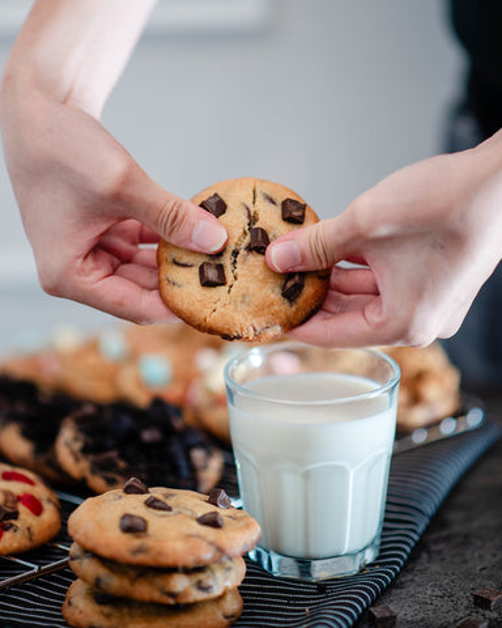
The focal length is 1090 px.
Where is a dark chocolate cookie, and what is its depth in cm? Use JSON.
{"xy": [136, 448], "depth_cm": 55.8}
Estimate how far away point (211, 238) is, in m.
0.488
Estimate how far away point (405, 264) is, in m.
0.475
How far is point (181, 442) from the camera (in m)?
0.564
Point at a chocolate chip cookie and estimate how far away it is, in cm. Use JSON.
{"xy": [162, 526], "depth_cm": 42.8}
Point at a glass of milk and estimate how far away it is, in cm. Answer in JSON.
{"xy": [314, 453], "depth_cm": 48.4}
